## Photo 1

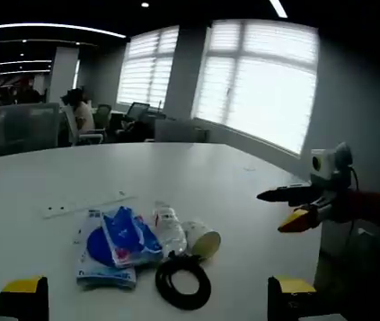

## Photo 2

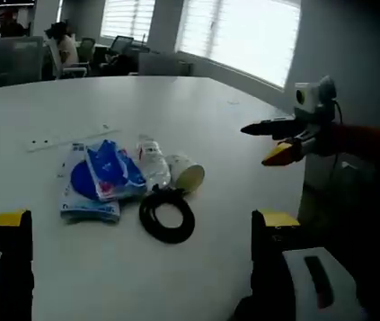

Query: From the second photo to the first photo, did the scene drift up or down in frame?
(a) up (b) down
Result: (b)
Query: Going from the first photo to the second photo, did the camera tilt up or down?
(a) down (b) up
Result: (a)
